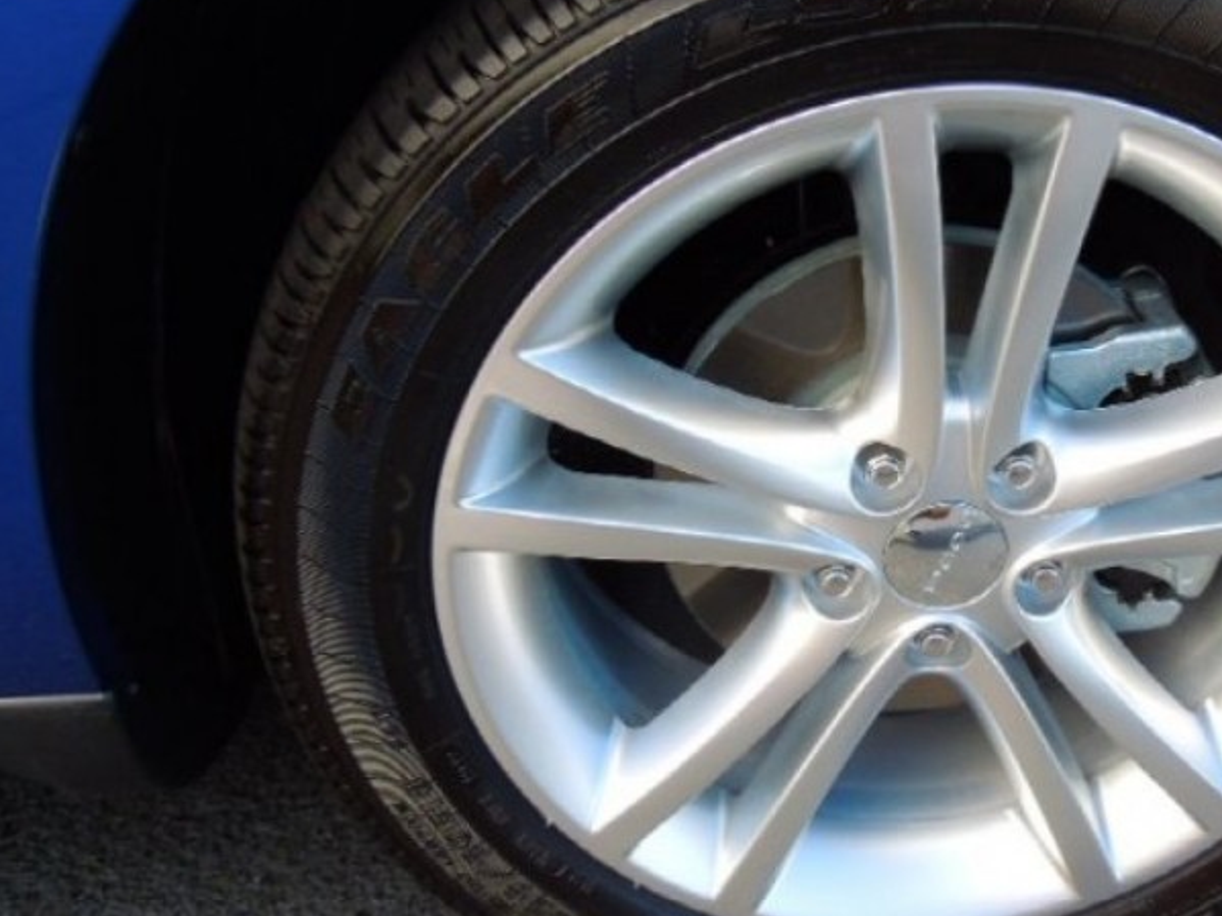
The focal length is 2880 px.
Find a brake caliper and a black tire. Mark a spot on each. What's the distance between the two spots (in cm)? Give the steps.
Brake caliper: pixel (1125, 378), depth ~ 145.7 cm
Black tire: pixel (798, 39), depth ~ 127.1 cm
Offset across the image ~ 21.7 cm
Depth offset = 145.7 - 127.1 = 18.6 cm
Total distance = sqrt(offset across the image**2 + depth offset**2) = sqrt(21.7**2 + 18.6**2) = 28.6 cm
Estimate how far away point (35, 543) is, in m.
1.33
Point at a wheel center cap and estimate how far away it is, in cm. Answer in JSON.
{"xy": [945, 555], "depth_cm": 139.5}
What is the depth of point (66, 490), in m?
1.34
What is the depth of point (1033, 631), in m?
1.43
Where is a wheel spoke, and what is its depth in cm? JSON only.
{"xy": [635, 523], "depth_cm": 136.8}
